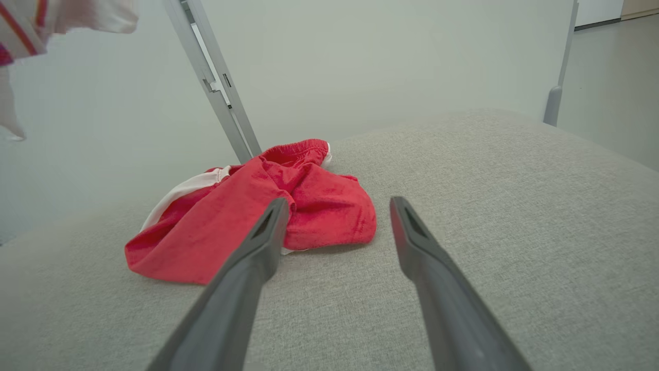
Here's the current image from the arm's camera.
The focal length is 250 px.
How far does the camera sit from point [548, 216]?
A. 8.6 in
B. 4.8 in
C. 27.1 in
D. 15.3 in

A. 8.6 in

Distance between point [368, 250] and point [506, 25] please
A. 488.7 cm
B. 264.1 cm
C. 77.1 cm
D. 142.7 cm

C. 77.1 cm

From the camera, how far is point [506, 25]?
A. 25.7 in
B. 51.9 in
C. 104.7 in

A. 25.7 in

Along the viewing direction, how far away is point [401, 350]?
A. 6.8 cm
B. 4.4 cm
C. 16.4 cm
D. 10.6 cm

C. 16.4 cm

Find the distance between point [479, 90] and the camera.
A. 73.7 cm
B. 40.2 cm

A. 73.7 cm

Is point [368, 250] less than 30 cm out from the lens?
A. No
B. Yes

B. Yes

